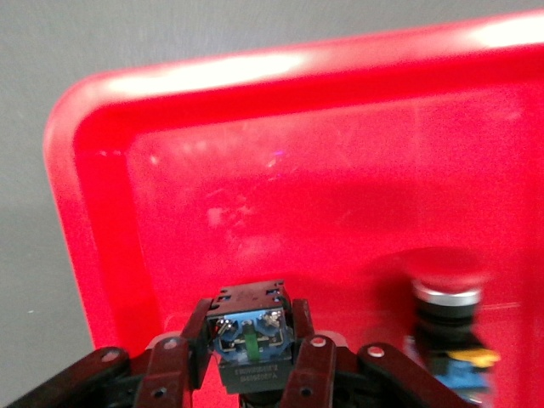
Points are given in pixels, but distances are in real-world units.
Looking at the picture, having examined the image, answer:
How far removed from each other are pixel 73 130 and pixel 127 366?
10.5cm

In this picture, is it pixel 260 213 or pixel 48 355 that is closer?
pixel 260 213

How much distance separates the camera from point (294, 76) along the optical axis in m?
0.138

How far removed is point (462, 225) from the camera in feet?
0.580

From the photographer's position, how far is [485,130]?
0.165 m

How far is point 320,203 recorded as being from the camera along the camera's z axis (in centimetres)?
17.8

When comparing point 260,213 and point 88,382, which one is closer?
point 88,382

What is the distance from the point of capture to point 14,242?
0.620ft

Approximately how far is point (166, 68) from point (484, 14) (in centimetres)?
15.0

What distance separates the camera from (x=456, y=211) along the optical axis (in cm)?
17.5

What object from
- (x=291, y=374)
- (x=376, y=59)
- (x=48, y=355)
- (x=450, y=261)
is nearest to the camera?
(x=291, y=374)

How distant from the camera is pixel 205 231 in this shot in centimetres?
18.4

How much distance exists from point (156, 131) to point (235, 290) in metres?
0.092

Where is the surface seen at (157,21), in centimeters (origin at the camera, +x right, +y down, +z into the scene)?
(-5.8, -9.2, 16.2)

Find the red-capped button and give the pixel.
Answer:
(447,314)

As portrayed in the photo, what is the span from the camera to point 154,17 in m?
0.161

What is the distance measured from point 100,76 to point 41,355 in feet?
0.580

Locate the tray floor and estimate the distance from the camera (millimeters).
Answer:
(255, 169), 175 millimeters

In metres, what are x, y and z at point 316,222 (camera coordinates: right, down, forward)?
(0.023, 0.008, 0.180)
